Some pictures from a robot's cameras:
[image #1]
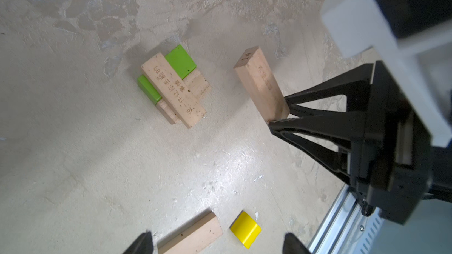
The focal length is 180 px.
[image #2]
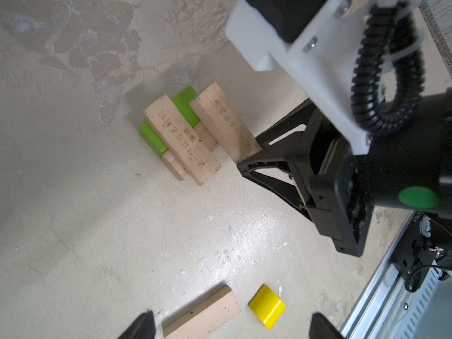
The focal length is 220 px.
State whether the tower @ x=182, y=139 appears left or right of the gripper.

left

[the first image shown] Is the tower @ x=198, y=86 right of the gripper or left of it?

left

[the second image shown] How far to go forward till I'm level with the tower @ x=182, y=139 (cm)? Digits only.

12.1

